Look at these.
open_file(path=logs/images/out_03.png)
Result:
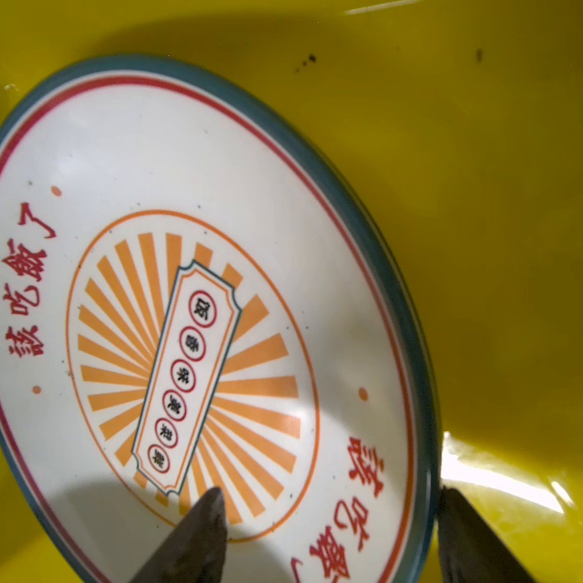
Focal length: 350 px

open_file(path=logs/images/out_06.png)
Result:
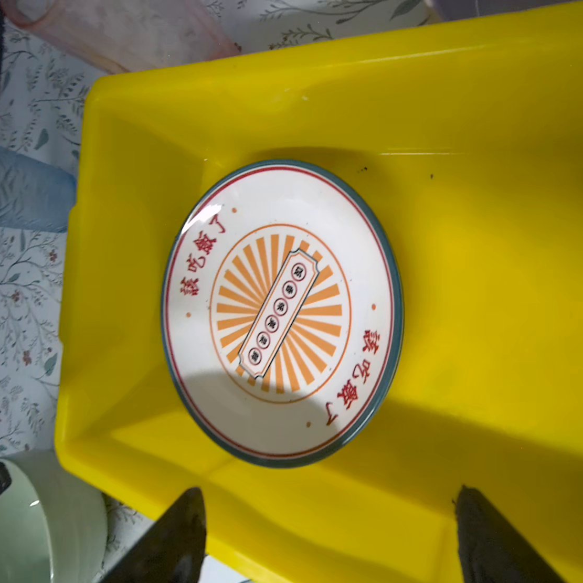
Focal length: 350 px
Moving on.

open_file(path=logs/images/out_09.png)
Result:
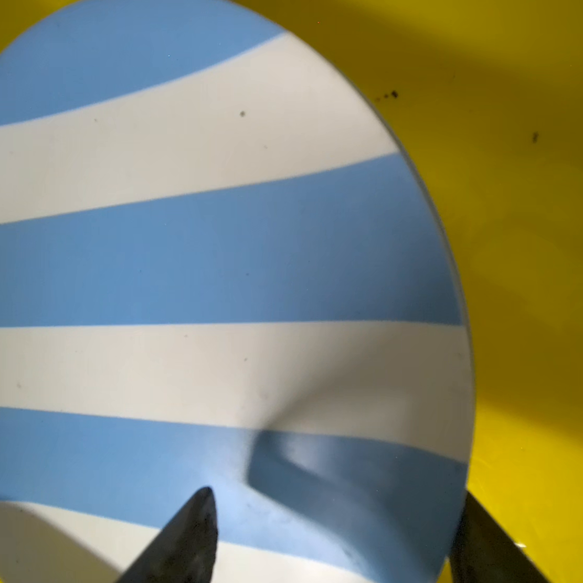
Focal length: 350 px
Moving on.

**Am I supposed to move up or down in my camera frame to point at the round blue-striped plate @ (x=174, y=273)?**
up

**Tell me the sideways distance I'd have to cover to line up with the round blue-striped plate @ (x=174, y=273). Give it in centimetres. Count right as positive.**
-4.4

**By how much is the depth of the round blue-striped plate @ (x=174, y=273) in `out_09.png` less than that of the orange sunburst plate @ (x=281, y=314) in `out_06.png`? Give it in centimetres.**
16.0

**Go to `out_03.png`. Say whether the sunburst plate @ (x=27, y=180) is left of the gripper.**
Yes.

